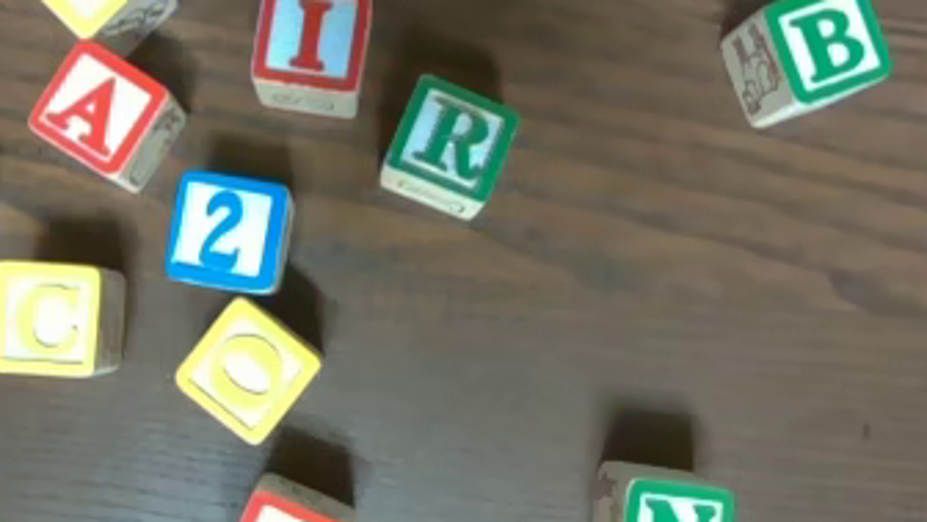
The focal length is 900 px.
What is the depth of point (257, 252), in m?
0.243
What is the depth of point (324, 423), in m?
0.272
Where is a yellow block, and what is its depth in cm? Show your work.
Position in the image: (252, 365)
Endpoints: (212, 415), (283, 327)
Apparent size = sqrt((283 - 212)^2 + (415 - 327)^2) = 113 px
Actual size: about 3.0 cm
Distance from the camera = focal length * actual size / apparent size = 900 * 3.0 / 113 = 23.9 cm
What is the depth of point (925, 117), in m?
0.279
